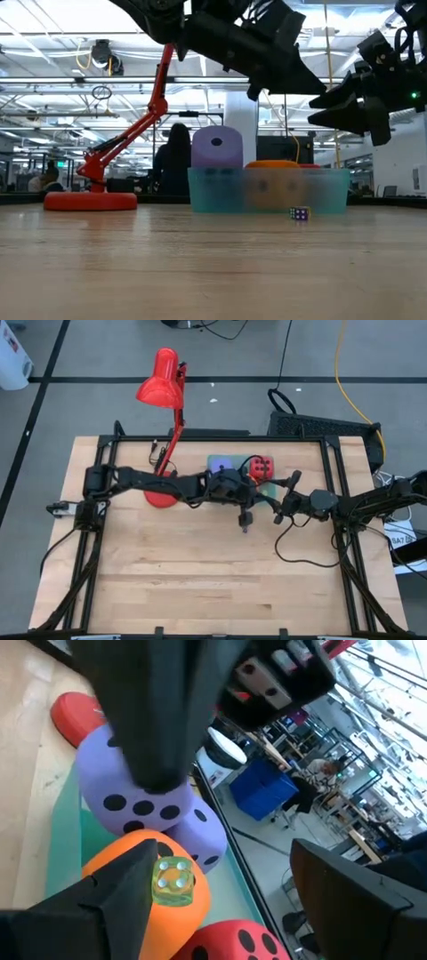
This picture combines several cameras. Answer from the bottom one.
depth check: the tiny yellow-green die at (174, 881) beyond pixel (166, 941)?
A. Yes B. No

B

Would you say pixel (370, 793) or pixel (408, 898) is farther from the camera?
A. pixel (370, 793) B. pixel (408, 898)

A

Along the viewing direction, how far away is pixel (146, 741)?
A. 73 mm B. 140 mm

A

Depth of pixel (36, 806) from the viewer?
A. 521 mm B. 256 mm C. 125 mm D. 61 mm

B

